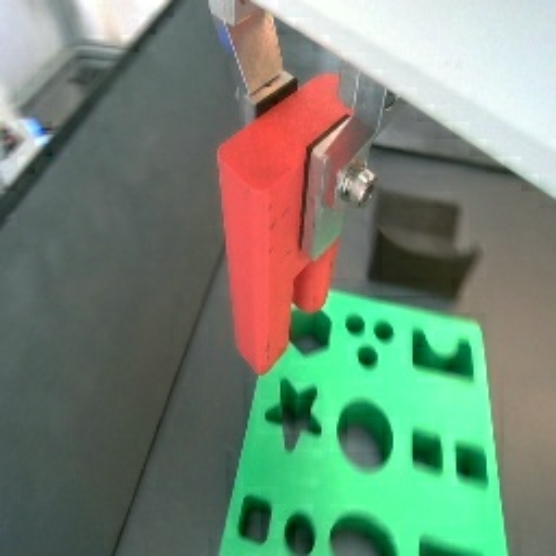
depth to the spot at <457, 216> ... 48.0 centimetres
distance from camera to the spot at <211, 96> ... 53.9 centimetres
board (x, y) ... <368, 446>
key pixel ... Can't see any key
